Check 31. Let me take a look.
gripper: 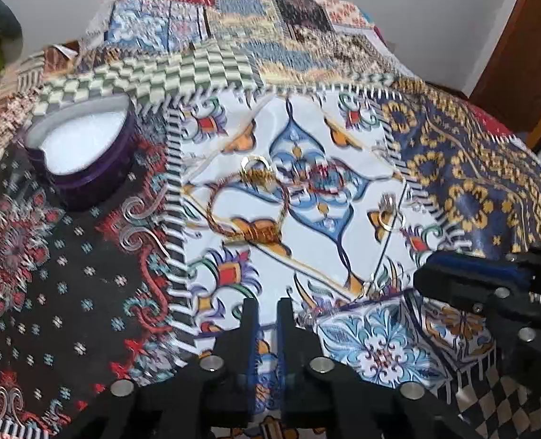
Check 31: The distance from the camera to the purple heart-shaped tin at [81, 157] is 0.166 meters.
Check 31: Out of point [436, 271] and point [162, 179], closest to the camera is point [436, 271].
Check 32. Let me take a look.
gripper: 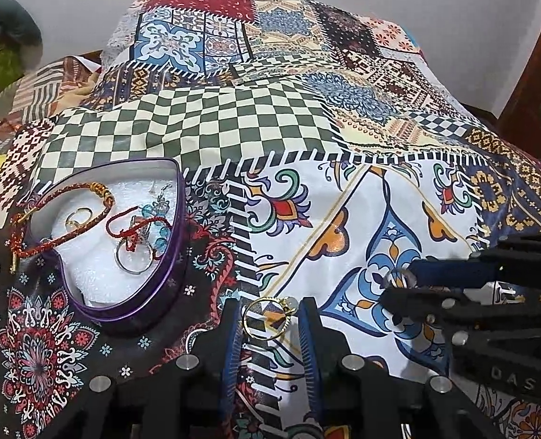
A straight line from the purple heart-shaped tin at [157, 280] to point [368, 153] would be 0.172 meters long.
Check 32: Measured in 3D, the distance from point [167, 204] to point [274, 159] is 0.079 meters.
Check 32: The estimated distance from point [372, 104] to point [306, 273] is 0.228 meters.
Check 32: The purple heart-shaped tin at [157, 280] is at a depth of 0.124 meters.
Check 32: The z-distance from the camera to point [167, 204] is 0.150 meters.
